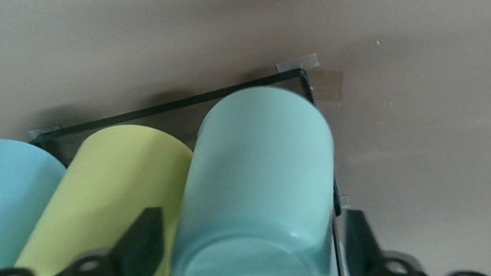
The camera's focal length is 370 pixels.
**Question:** what is distance of the light blue cup at pixel (252, 251) to the camera
Roughly is fine. Reply in plain English.
**Answer:** 12 centimeters or so.

